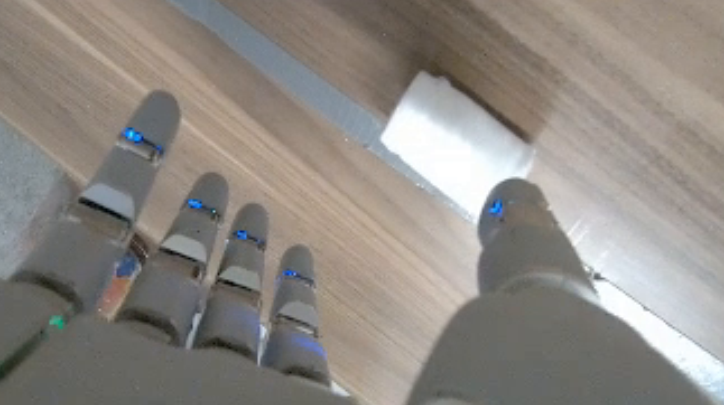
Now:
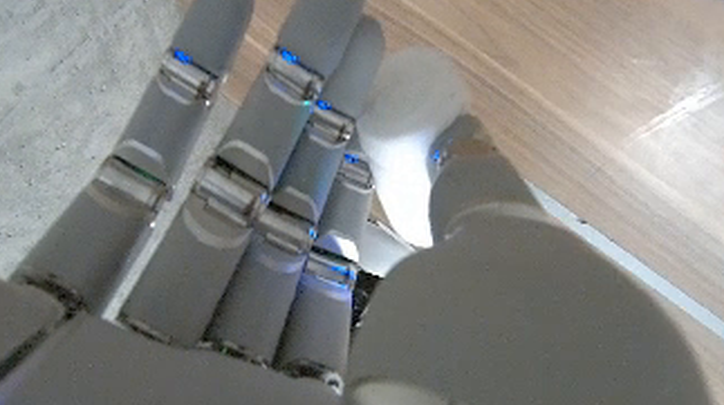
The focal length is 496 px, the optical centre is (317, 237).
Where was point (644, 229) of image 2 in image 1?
out of view
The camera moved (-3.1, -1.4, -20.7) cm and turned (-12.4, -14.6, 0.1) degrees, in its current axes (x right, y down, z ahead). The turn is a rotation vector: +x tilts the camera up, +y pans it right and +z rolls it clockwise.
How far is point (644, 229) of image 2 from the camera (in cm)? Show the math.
In image 1: out of view, so can't triangulate
Depth by eye ≈ 35.1 cm
